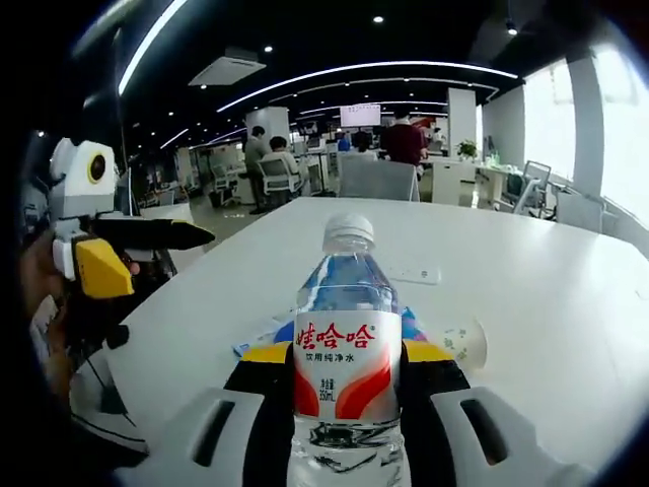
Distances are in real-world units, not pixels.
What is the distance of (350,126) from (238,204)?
9.306 ft

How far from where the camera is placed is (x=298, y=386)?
8.4cm

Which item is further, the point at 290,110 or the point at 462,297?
the point at 290,110

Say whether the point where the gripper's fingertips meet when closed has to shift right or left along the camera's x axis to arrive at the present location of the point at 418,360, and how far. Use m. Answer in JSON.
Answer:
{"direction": "right", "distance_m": 0.024}

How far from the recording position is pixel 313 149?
11.912 ft

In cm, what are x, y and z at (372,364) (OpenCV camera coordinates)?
(1.3, 5.1, 8.5)

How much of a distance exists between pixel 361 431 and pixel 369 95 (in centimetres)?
621.5

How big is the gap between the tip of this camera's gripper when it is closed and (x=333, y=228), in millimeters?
71

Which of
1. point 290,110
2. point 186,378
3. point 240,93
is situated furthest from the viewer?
point 290,110

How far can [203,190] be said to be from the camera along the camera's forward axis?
16.208ft

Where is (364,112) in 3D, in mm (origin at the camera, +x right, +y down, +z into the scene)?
(341, -2066, 2793)

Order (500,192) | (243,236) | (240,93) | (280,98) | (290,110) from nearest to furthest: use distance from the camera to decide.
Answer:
(243,236)
(500,192)
(240,93)
(280,98)
(290,110)

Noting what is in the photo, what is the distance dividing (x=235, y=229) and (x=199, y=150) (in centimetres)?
379.9

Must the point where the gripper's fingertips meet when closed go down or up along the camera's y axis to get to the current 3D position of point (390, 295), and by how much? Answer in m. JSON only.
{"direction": "up", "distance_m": 0.030}

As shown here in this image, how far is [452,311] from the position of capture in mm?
372

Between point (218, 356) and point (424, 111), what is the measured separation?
20.511ft

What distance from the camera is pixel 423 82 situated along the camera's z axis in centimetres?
379.5

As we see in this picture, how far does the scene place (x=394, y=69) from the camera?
3356 millimetres

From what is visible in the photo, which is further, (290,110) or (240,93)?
(290,110)

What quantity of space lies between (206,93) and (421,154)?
4.575m

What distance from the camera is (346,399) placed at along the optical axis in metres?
0.076

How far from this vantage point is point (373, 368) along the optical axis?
0.275 ft

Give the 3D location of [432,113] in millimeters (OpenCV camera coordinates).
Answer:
(2409, -3608, 4564)

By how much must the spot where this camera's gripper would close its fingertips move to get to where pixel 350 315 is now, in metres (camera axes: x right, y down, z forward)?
(-0.008, -0.025, -0.033)

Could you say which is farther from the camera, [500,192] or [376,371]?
[500,192]

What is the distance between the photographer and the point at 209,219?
3.632 metres

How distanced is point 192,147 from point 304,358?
21.822ft
